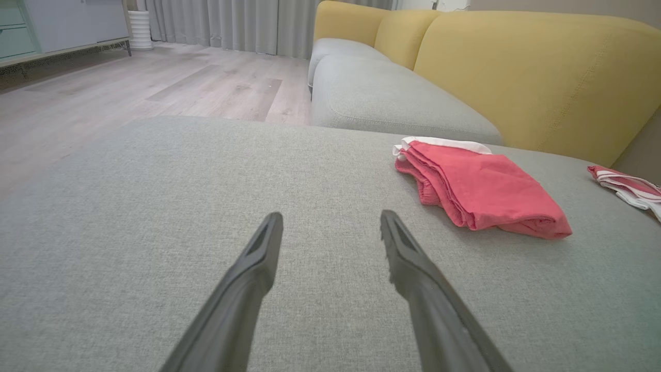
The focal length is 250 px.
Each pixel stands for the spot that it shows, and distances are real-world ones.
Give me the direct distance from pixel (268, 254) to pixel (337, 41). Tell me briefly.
They're about 104.7 inches apart.
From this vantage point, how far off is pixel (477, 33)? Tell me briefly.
Estimated at 38.8 inches.
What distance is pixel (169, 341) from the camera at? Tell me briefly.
I'd estimate 6.3 inches.
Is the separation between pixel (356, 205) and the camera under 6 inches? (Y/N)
N
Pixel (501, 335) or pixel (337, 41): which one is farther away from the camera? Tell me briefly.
Probably pixel (337, 41).
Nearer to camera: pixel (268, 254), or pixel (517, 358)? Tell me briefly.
The closer one is pixel (268, 254).
